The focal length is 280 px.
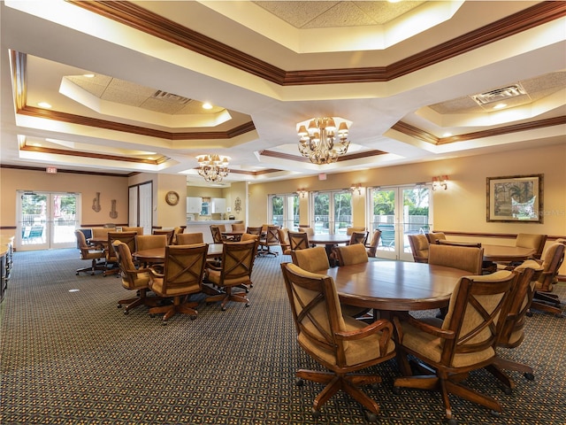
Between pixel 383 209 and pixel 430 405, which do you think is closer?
pixel 430 405

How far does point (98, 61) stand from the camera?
2.45 m

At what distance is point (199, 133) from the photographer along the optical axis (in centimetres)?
560

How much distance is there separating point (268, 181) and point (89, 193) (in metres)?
6.83

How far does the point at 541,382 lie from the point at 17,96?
639 cm

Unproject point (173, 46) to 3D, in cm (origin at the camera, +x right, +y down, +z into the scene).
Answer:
(-98, -148, 247)

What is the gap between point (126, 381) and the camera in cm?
219

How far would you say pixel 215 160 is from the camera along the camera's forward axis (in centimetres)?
625

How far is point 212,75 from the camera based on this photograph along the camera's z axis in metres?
2.70

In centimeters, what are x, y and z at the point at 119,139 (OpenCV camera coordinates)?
(-308, -138, 521)

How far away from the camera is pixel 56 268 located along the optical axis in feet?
21.4

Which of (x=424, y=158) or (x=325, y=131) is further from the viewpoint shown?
(x=424, y=158)

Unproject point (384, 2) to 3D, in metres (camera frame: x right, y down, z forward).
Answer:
(0.86, -1.77, 2.33)

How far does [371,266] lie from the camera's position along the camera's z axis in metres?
3.03

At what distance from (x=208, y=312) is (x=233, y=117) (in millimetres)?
3152

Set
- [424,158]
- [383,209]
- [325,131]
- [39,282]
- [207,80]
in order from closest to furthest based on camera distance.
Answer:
[207,80] < [325,131] < [39,282] < [424,158] < [383,209]

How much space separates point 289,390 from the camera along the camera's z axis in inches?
81.8

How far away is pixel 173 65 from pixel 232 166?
23.5 feet

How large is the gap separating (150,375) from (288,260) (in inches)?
213

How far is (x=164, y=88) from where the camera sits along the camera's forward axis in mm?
3002

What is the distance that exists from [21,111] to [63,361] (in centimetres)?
393

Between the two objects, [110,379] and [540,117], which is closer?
[110,379]

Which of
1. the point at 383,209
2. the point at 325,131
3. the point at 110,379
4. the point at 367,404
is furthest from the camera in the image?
the point at 383,209
